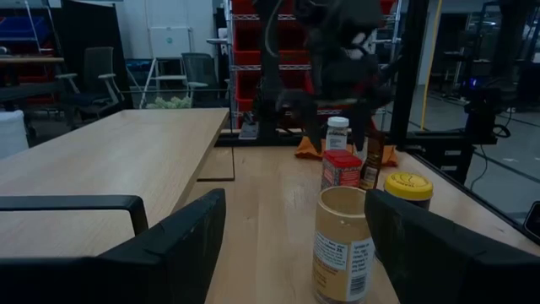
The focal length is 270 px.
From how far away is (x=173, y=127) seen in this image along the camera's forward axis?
0.381 meters

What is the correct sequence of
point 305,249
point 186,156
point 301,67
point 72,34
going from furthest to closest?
point 72,34, point 301,67, point 305,249, point 186,156

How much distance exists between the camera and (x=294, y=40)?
2079mm

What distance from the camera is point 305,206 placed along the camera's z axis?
46.0 centimetres

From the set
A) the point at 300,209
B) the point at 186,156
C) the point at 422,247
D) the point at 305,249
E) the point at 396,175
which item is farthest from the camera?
the point at 300,209

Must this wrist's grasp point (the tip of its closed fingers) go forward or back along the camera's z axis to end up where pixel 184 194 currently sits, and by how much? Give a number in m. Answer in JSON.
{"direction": "forward", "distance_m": 0.094}

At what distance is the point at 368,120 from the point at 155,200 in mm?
358

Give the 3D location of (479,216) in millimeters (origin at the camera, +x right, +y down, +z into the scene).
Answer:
(328, 98, 426)

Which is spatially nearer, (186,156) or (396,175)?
(186,156)

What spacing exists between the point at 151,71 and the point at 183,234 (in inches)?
206.60

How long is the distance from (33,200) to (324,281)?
0.240m

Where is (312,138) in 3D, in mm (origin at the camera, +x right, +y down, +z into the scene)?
(64, -24, 429)

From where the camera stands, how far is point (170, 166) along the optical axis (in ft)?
0.811

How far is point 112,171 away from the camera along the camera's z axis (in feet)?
0.781

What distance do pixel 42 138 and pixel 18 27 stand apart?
5.163ft

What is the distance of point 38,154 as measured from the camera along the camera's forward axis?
279 millimetres

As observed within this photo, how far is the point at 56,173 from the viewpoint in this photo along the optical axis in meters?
0.235

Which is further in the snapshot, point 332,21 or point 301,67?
point 301,67

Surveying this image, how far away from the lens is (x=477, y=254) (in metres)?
0.059

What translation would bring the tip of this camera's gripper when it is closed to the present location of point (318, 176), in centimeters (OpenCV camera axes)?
(8.7, 2.8, 45.9)

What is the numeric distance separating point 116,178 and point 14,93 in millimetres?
3811

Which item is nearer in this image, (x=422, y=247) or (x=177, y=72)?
(x=422, y=247)

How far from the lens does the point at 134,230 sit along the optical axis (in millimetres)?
129

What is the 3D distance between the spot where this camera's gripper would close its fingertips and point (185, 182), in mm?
132

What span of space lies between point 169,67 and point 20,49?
75.73 inches

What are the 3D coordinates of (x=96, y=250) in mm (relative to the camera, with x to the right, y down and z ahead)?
(-91, 50, 141)

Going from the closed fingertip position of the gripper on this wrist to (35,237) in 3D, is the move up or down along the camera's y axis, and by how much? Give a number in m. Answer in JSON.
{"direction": "down", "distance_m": 0.027}
